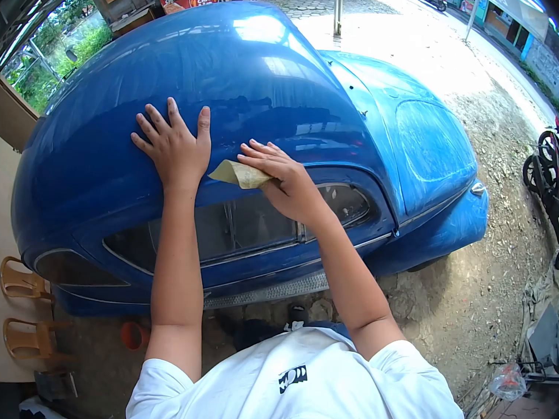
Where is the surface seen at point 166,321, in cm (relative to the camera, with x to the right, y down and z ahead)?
(-17.8, 17.8, 29.9)

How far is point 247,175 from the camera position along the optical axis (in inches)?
12.38

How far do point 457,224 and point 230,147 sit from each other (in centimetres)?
112.2

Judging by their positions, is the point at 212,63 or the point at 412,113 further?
the point at 412,113

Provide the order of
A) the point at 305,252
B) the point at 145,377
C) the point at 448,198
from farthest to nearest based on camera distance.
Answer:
the point at 448,198 > the point at 305,252 > the point at 145,377

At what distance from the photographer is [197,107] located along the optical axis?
1.179ft

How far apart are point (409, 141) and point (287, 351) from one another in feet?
2.871

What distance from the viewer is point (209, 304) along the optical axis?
50.51 inches

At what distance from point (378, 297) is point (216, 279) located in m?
0.525

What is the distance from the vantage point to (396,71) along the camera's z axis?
3.408 ft

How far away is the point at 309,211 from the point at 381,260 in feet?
3.598

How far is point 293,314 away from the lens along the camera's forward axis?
4.511 ft

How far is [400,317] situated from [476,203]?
0.906 metres

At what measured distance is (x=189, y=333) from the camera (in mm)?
312

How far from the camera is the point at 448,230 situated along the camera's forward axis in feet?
2.944

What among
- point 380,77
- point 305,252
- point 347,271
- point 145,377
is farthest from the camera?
point 380,77

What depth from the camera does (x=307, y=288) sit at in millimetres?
1300

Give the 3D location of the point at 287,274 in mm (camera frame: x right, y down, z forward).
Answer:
(30, 237, 805)

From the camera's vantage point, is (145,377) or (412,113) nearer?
(145,377)

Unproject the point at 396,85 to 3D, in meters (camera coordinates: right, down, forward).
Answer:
(0.604, -0.636, 0.926)

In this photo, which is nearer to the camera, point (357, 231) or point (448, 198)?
point (357, 231)

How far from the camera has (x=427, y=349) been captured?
1.143m

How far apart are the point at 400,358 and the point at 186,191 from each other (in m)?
0.404
